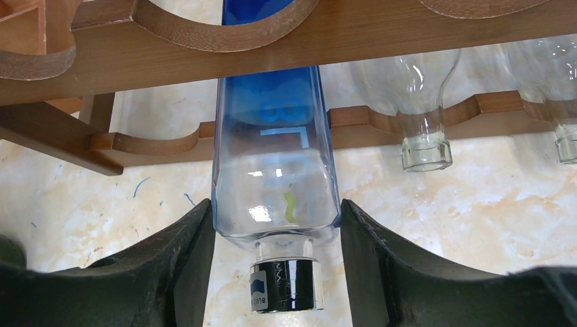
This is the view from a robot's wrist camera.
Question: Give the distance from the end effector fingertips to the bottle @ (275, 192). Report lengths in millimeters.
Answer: That's about 22 mm.

